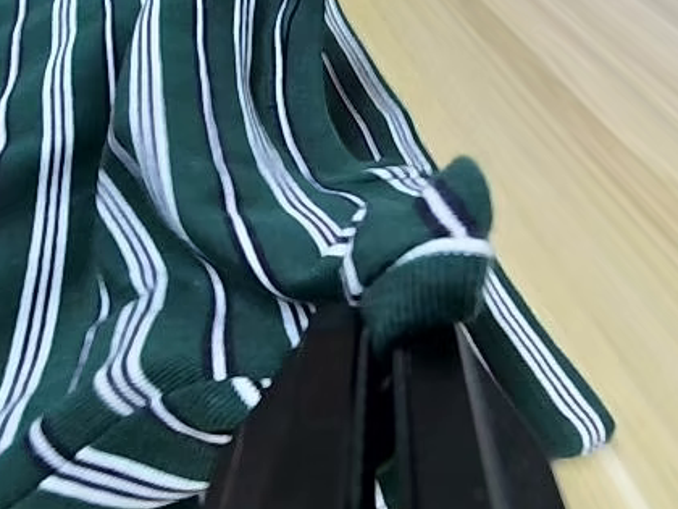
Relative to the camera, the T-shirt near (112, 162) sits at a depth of 0.190 m.
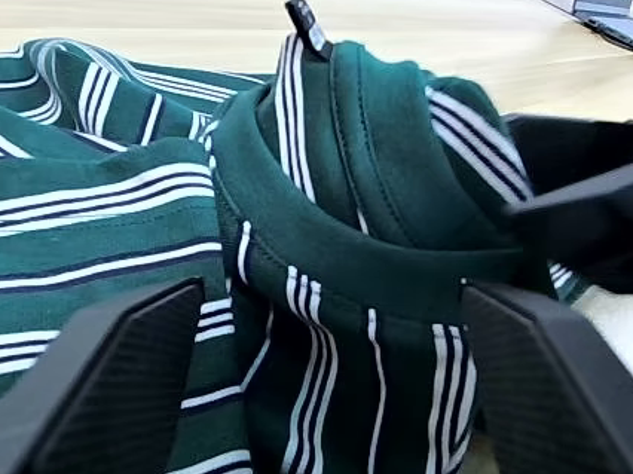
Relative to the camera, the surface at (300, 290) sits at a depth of 0.116 m.
